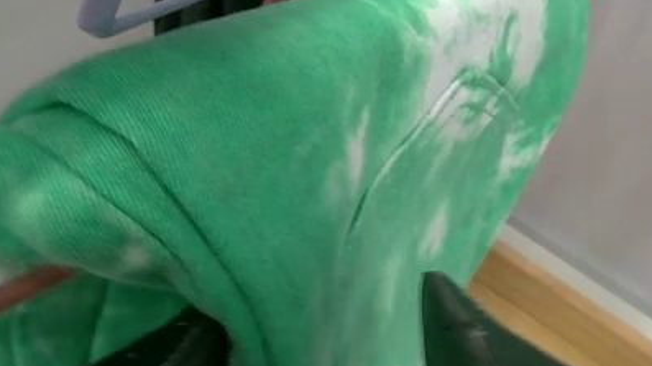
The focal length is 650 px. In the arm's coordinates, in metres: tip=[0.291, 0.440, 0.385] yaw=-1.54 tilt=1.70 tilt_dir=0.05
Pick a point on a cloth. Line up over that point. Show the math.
Cloth: at (265, 168)
Where the gripper would land: (335, 286)
Gap right in the picture ≈ -0.019 m
Gap up in the picture ≈ -0.002 m
Picture right, in the arm's axes = (cos(yaw), sin(yaw)) = (cos(-1.54), sin(-1.54)) = (0.031, -1.000)
Picture up, in the arm's axes = (-sin(yaw), cos(yaw)) = (1.000, 0.031)
Move = gap right × picture right + gap up × picture up = -0.019 × (0.031, -1.000) + (-0.002) × (1.000, 0.031) = (-0.003, 0.019) m
Target = tip + move = (0.291, 0.440) + (-0.003, 0.019) = (0.288, 0.459) m
Length of the move = √((-0.003)² + 0.019²) = 0.019 m
Lined up before the move (within 0.02 m)? 0.019 < 0.02, so yes
